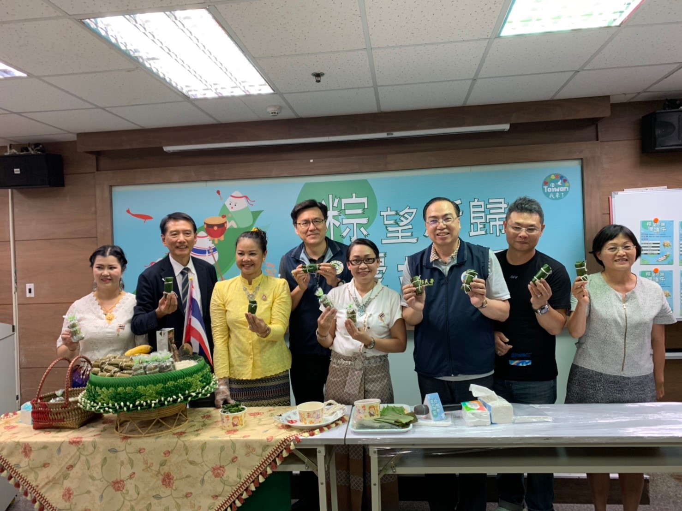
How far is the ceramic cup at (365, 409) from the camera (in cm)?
202.5
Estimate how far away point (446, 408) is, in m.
2.105
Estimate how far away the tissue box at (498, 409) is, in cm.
197.9
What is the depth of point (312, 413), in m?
1.979
